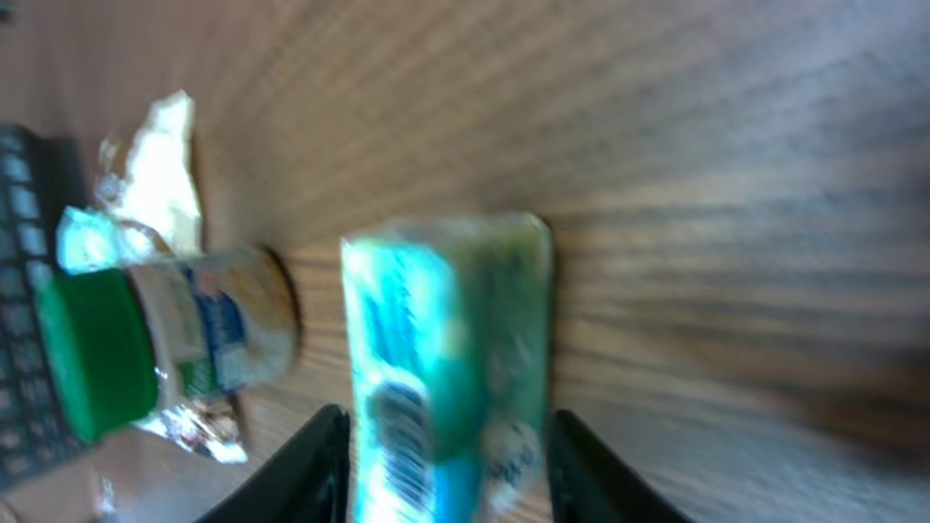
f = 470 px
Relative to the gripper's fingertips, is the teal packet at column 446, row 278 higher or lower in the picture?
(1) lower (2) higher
2
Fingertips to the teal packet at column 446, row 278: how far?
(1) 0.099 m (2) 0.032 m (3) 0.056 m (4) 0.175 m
2
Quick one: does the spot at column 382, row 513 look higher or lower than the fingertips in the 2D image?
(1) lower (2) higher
1
